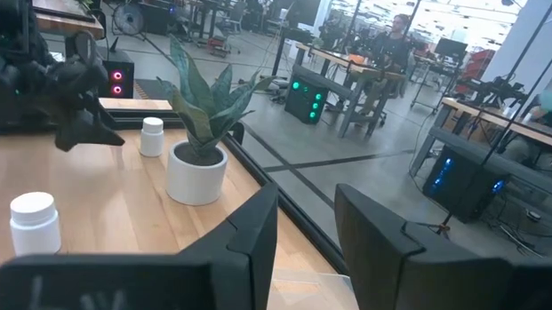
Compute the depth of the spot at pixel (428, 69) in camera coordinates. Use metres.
4.18

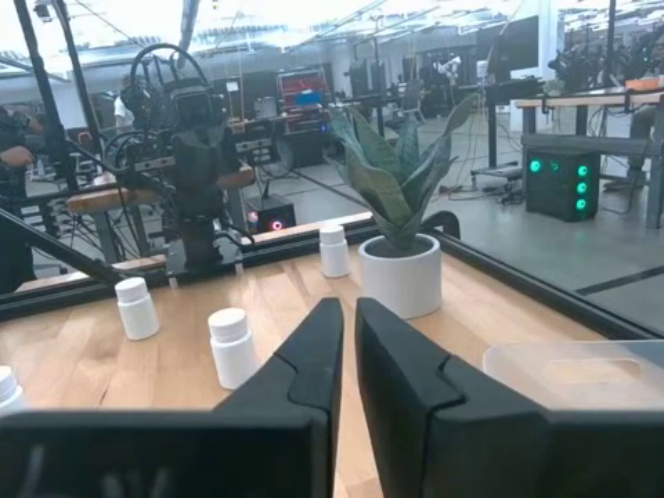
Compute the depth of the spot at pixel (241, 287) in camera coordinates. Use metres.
0.66

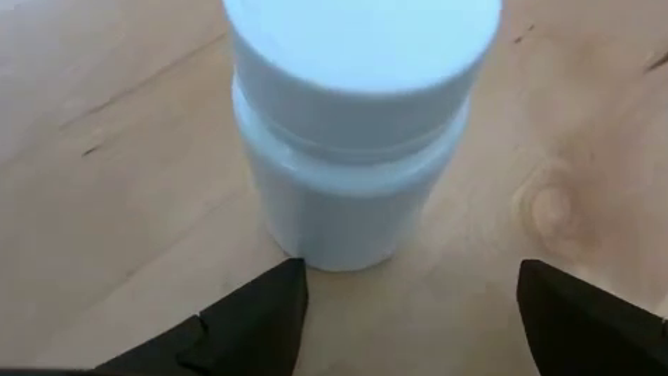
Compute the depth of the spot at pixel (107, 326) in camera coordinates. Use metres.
0.13

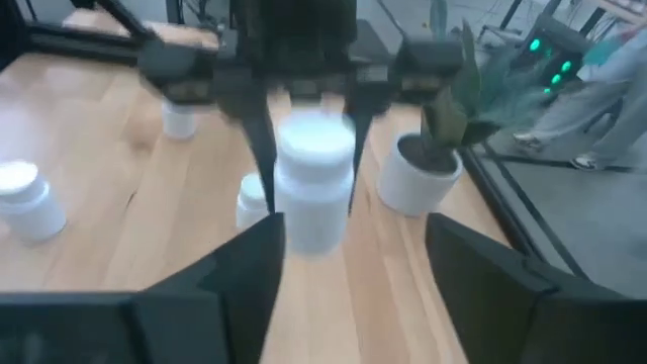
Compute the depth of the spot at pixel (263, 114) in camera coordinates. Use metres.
0.19

